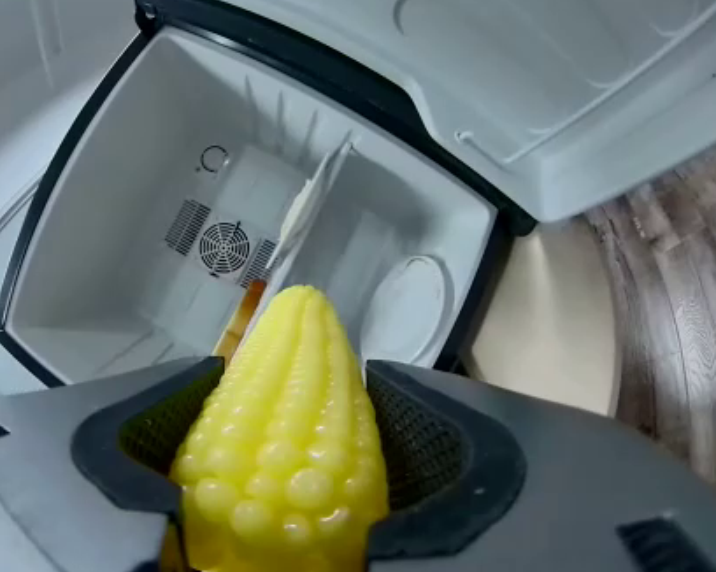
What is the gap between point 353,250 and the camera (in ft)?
1.44

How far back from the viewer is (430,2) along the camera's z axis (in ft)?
0.35

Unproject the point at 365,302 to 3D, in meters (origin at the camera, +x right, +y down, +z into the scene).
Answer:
(0.014, 0.028, 0.456)

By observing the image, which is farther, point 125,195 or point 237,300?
point 237,300

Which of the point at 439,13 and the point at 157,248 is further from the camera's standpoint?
the point at 157,248

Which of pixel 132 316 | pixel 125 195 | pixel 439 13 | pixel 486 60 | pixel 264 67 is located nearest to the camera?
pixel 439 13

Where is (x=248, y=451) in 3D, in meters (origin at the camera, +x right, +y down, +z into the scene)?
(-0.029, 0.050, 0.069)

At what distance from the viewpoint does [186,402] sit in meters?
0.08

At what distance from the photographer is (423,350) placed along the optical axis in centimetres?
27.5

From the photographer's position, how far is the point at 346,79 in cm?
16.3

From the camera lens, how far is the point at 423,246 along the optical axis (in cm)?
37.0

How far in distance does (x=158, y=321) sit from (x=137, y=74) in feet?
1.18

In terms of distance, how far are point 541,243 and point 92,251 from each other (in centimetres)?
52.0

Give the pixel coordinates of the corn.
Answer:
(279, 469)

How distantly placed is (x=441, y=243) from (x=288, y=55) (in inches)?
10.50

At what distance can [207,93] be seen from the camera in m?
0.23

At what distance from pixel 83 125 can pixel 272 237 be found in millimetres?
299

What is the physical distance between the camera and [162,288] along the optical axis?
1.157 ft
